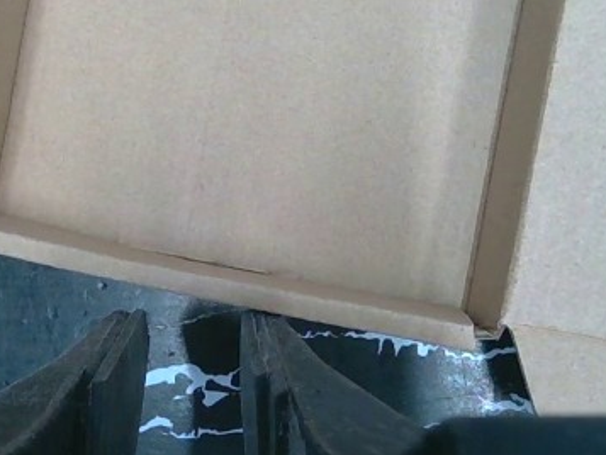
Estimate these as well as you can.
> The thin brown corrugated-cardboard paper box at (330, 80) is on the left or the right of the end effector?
right
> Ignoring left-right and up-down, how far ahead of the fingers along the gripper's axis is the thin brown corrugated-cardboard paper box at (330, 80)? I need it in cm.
5.5 cm
